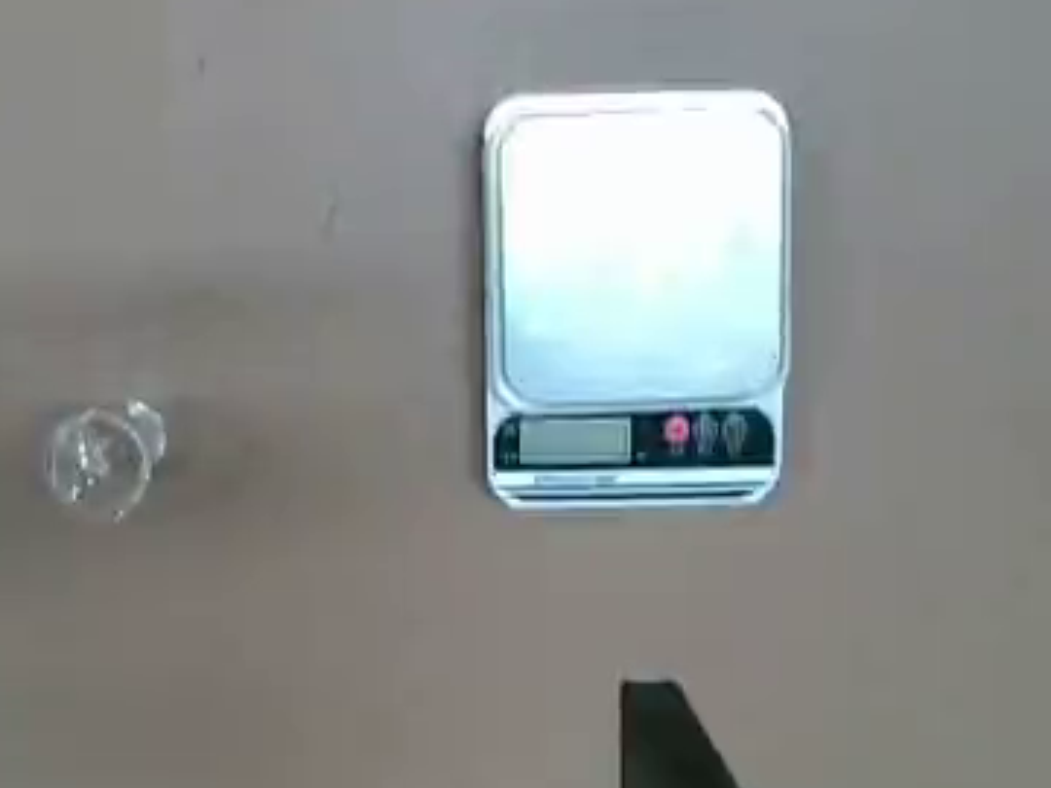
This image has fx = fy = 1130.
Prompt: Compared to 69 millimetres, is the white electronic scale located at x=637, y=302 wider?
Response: Yes

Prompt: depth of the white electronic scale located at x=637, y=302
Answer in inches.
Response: 21 inches

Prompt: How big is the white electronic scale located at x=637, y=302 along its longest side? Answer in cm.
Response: 20 centimetres

